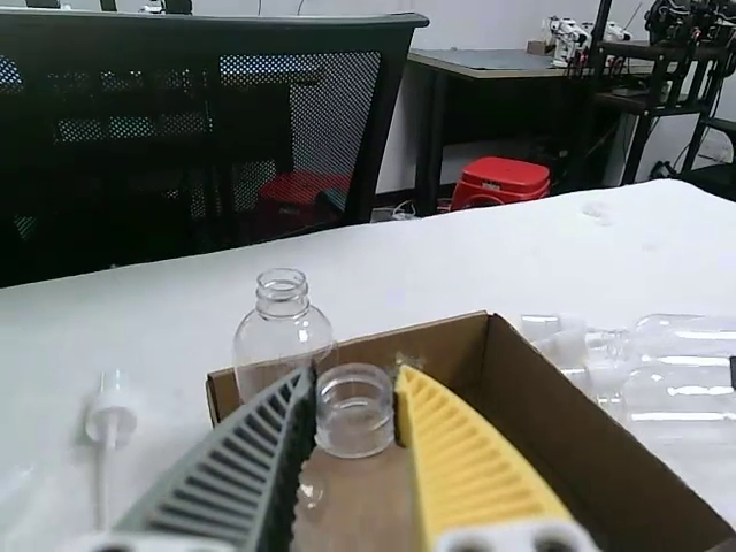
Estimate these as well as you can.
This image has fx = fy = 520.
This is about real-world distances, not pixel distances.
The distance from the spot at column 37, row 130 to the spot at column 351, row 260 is 301 millimeters.
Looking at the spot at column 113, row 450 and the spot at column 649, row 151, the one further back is the spot at column 649, row 151.
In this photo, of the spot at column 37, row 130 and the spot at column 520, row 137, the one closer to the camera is the spot at column 37, row 130.
